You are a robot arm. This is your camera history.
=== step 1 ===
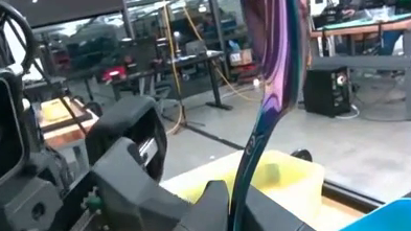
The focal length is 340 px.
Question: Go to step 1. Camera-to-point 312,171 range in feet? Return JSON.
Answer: {"estimate_ft": 1.6}

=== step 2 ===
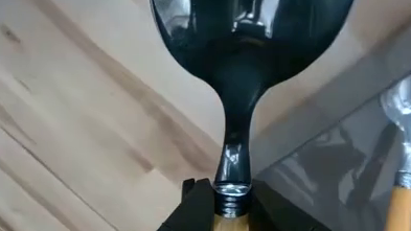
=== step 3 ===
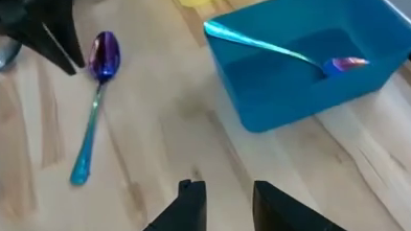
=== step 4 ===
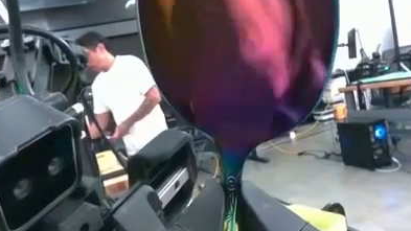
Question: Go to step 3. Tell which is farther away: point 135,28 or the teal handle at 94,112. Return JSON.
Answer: {"estimate": "point 135,28"}

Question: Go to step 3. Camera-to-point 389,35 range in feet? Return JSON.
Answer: {"estimate_ft": 1.2}

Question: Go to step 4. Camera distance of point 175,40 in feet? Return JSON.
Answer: {"estimate_ft": 0.3}

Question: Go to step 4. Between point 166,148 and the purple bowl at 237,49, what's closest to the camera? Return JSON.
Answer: {"estimate": "purple bowl at 237,49"}

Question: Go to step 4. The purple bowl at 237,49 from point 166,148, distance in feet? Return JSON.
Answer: {"estimate_ft": 0.4}

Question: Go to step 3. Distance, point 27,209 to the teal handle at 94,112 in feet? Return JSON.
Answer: {"estimate_ft": 0.4}

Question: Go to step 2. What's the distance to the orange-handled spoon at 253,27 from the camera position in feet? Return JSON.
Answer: {"estimate_ft": 0.3}

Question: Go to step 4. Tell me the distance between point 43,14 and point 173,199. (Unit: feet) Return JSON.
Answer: {"estimate_ft": 14.5}

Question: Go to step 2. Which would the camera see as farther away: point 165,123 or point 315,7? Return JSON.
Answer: {"estimate": "point 165,123"}

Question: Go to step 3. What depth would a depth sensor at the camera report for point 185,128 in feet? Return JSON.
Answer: {"estimate_ft": 1.3}

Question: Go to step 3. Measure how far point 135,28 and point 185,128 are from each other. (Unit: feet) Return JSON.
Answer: {"estimate_ft": 0.6}

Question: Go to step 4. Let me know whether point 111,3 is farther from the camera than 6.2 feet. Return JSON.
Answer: {"estimate": true}

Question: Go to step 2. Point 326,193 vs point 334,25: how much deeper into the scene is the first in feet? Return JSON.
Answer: {"estimate_ft": 0.5}

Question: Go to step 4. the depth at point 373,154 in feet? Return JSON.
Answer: {"estimate_ft": 10.5}

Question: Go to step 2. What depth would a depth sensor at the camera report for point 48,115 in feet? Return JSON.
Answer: {"estimate_ft": 1.0}

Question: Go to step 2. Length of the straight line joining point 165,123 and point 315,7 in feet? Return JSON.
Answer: {"estimate_ft": 0.6}

